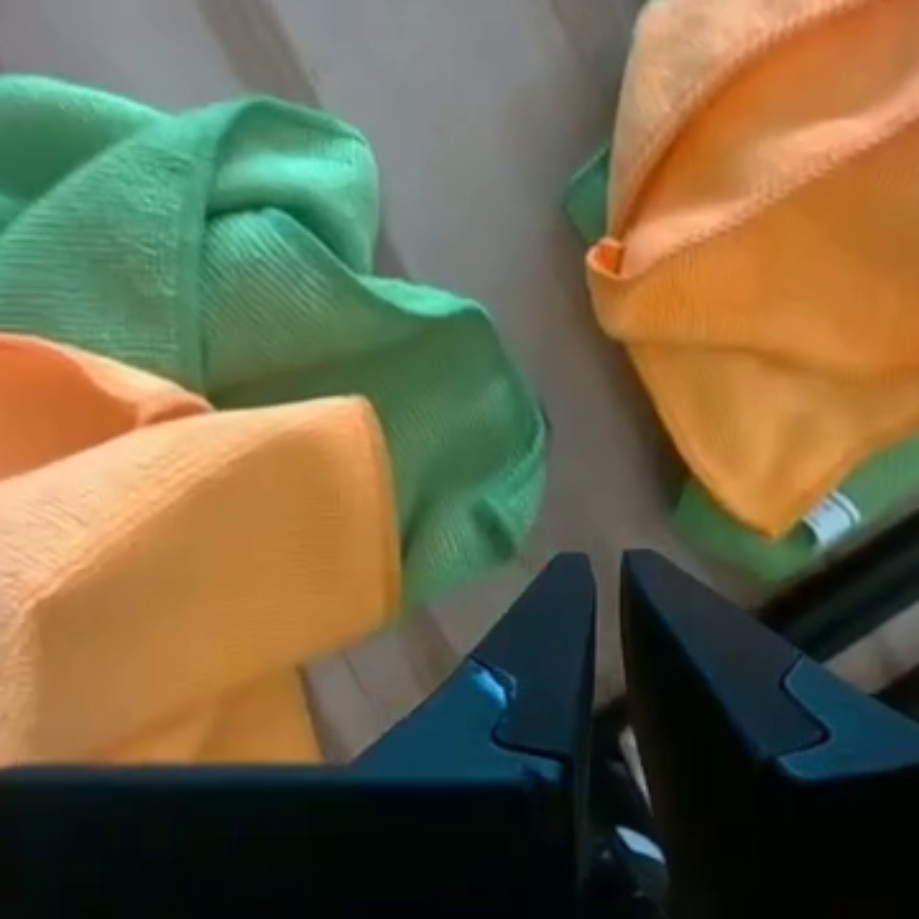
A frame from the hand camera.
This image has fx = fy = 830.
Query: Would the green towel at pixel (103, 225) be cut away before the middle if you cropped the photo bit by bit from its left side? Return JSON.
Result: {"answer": "yes"}
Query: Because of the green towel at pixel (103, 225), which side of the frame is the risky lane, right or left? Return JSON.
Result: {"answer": "left"}
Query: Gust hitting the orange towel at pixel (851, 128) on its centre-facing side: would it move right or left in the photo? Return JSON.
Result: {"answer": "right"}
